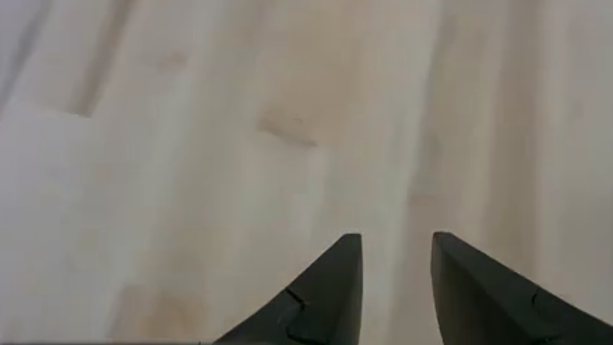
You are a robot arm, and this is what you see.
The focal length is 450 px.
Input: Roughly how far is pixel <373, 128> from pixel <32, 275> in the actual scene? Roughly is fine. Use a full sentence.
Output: The straight-line distance between pixel <373, 128> and pixel <32, 275> is 7 in.
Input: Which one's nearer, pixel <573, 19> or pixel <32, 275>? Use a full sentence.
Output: For pixel <573, 19> versus pixel <32, 275>, closer to the camera is pixel <32, 275>.
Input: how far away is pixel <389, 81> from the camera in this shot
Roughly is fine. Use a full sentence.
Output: The distance from the camera to pixel <389, 81> comes out to 10 in.
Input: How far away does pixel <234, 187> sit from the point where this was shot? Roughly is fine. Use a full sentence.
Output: From the look of it, pixel <234, 187> is 10 in from the camera.
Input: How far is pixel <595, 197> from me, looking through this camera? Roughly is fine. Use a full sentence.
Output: From the look of it, pixel <595, 197> is 10 in from the camera.
